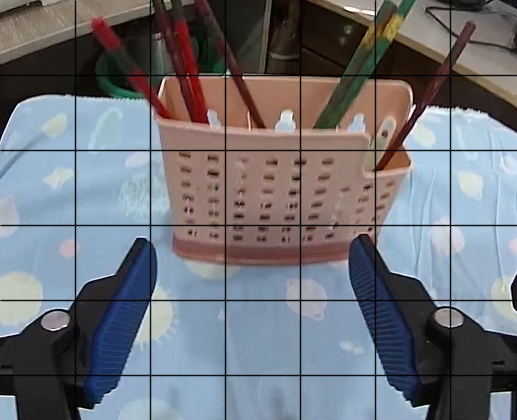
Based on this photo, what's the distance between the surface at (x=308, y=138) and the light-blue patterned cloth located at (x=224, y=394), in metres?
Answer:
Around 0.190 m.
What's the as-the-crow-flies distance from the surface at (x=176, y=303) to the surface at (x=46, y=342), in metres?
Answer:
Just about 0.244 m.
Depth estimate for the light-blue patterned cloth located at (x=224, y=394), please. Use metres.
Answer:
Close to 0.264 m.
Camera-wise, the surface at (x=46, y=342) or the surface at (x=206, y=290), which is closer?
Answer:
The surface at (x=46, y=342) is in front.
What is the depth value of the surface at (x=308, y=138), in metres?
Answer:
That's 0.235 m.
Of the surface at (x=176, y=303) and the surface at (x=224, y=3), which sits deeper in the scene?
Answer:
The surface at (x=224, y=3) is further.
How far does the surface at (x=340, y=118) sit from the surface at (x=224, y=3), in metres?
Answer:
It's about 0.751 m.
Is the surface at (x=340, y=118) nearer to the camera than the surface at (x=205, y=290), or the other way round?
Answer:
Closer: the surface at (x=340, y=118)
